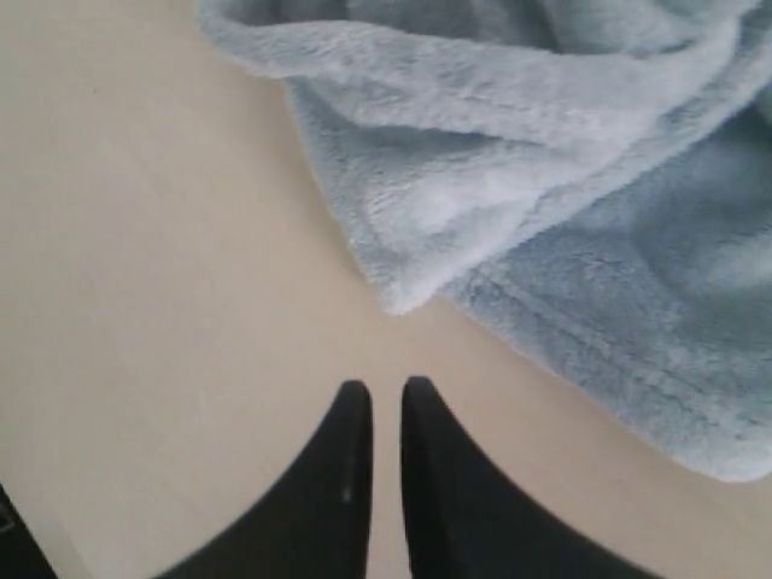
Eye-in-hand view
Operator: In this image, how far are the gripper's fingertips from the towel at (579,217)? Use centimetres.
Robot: 13.1 cm.
